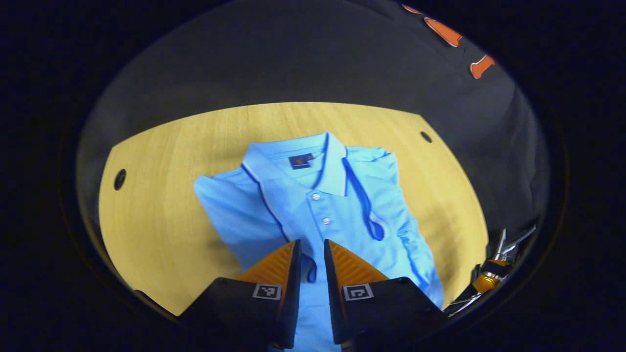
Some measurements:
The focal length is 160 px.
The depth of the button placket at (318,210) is 8 inches.
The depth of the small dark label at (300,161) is 10 inches.
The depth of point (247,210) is 7 inches.
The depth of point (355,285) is 3 inches.
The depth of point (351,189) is 9 inches.
